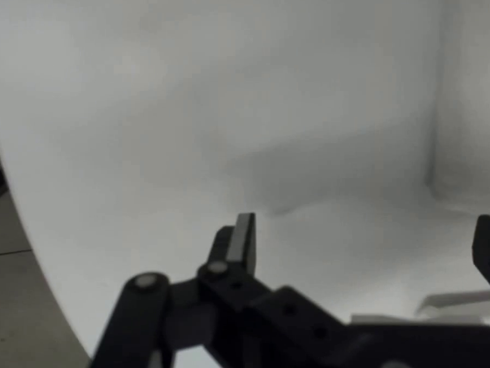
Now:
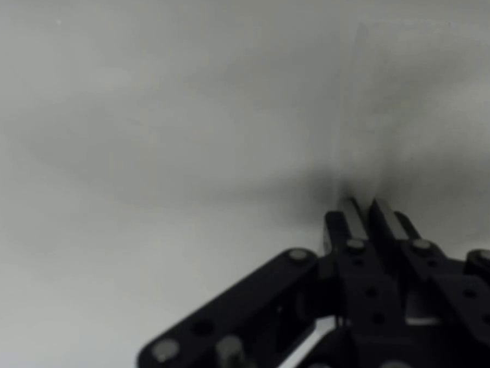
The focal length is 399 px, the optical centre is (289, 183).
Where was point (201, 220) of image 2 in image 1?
[302, 90]
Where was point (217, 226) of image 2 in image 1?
[319, 94]
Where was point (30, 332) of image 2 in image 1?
[141, 236]
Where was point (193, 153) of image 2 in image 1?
[292, 7]
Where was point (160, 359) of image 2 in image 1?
on the gripper
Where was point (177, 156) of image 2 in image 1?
[276, 13]
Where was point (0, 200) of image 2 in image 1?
[106, 84]
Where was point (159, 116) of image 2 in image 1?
out of view
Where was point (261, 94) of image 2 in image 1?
out of view
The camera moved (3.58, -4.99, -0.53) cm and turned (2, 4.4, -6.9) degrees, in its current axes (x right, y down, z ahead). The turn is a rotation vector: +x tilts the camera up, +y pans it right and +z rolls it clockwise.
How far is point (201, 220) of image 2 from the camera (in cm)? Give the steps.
In image 1: (302, 90)
Lens distortion: small
Corrected for the turn = (302, 90) rotated by (-2, -4.4, 6.9) degrees = (282, 105)
Parallax in y = 105 − 220 = -115 px
Pixels from centre = 105 − 183 = -78 px
Depth = (focal length × move down − pixels from centre × move ahead) / parallax = (399 × (-4.99) − (-78) × (-0.53)) / (-115) = (-1991.01 − 41.34) / (-115) = -2032.35 / (-115) = 17.7 cm
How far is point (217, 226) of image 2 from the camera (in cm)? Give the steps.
In image 1: (319, 94)
Lens distortion: small
Corrected for the turn = (319, 94) rotated by (-2, -4.4, 6.9) degrees = (298, 111)
Parallax in y = 111 − 226 = -115 px
Pixels from centre = 111 − 183 = -72 px
Depth = (focal length × move down − pixels from centre × move ahead) / parallax = (399 × (-4.99) − (-72) × (-0.53)) / (-115) = (-1991.01 − 38.16) / (-115) = -2029.17 / (-115) = 17.6 cm
